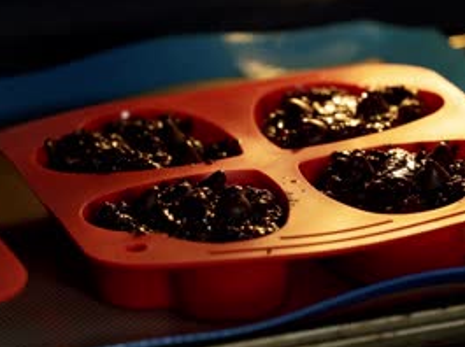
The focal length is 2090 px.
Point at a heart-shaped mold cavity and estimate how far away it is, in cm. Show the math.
Pixel: (197, 207)
Edge pixels: (85, 212), (286, 204)
Apparent span = √((286 − 85)² + (212 − 204)²) = 201 px
True span ≈ 7.4 cm
Depth = focal length × true span / apparent span = 2090 × 7.4 / 201 = 76.9 cm
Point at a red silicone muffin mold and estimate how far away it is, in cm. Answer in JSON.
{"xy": [292, 179], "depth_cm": 79.5}
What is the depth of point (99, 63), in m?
0.960
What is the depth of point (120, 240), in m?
0.746
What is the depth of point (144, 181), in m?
0.795
